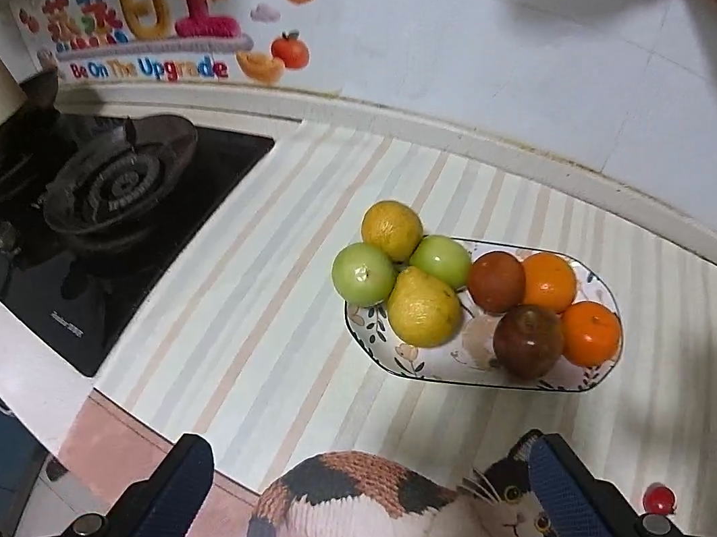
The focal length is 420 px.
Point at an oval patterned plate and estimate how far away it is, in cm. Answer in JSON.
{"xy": [465, 359], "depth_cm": 36.5}
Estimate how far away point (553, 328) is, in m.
0.318
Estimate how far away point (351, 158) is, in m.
0.513
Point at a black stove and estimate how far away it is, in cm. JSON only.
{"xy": [79, 224], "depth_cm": 43.6}
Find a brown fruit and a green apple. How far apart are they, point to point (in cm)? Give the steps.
Brown fruit: at (528, 340), depth ≈ 31.7 cm
Green apple: at (364, 273), depth ≈ 32.9 cm
Offset across the image ≈ 14.3 cm
Depth offset = 32.9 - 31.7 = 1.2 cm
Straight-line distance = sqrt(offset across the image^2 + depth offset^2) = sqrt(14.3^2 + 1.2^2) = 14.4 cm
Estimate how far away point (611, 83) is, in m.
0.340
